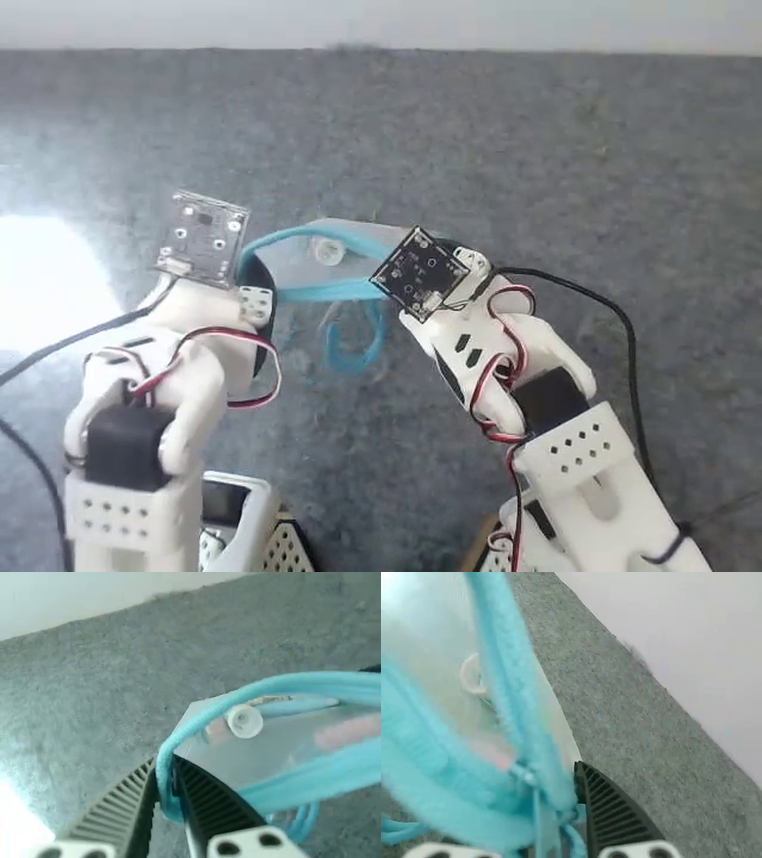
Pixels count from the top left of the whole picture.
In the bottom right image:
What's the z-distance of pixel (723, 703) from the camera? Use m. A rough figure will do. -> Pixel (723, 703) sits about 0.40 metres away.
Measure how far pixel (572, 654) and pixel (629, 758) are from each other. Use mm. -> Roughly 173 millimetres in a straight line.
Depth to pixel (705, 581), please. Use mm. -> The depth is 342 millimetres.
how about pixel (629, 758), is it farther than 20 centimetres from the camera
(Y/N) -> Y
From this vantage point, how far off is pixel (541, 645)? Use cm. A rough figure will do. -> 38 centimetres from the camera.
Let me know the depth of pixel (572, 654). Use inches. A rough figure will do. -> Depth: 16 inches.
